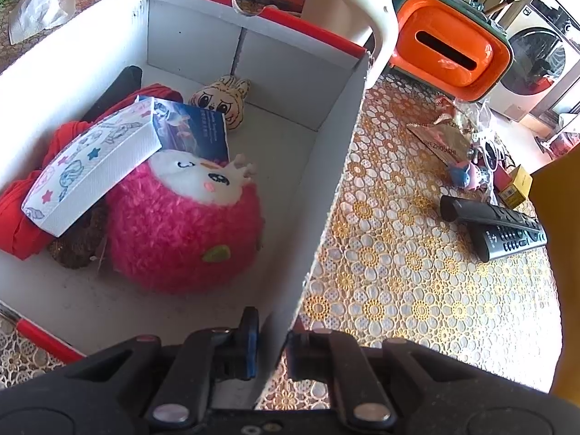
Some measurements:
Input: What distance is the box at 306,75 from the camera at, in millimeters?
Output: 267 mm
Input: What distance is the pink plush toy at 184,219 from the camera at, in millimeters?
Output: 164 mm
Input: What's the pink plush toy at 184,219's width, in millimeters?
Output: 89 mm
